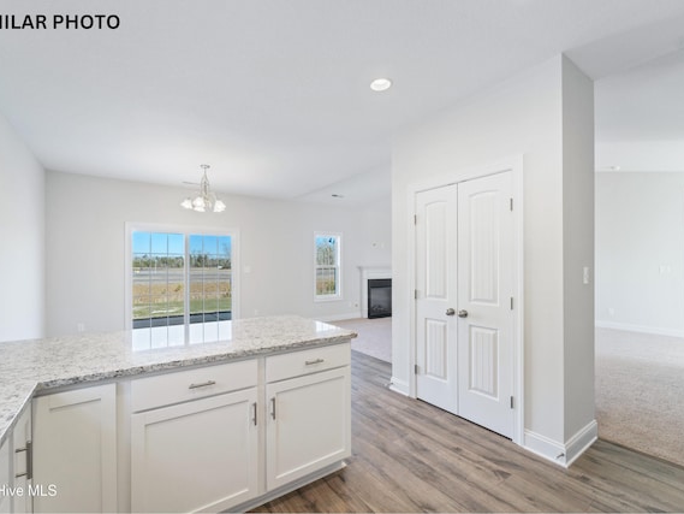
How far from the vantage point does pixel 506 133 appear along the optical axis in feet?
8.22

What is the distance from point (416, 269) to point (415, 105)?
4.75ft

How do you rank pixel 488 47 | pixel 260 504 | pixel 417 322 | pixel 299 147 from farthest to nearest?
pixel 299 147
pixel 417 322
pixel 488 47
pixel 260 504

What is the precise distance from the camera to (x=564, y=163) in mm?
2215

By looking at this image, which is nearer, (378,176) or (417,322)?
(417,322)

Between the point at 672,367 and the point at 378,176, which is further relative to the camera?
the point at 378,176

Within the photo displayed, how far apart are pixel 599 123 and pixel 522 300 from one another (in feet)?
8.10

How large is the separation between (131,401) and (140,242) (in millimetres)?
4843

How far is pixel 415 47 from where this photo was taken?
2059 millimetres

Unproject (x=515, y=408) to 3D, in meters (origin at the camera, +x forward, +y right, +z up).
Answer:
(2.40, 1.23, -1.09)

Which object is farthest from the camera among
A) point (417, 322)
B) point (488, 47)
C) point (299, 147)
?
point (299, 147)

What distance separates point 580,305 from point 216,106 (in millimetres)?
3189

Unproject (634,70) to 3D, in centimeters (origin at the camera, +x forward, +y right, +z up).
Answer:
(251, 215, 138)

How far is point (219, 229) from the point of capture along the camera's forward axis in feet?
20.2

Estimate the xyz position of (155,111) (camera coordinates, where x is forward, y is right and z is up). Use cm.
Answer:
(282, -162, 126)

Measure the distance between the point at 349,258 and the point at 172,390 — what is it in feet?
21.5

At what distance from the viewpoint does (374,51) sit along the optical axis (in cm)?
209

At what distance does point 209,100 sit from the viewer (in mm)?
2661

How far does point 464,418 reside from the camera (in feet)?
9.05

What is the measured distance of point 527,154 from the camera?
7.80 ft

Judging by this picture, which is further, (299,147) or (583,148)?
(299,147)

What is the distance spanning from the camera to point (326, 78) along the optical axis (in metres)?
2.41

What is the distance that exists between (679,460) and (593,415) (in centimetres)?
46
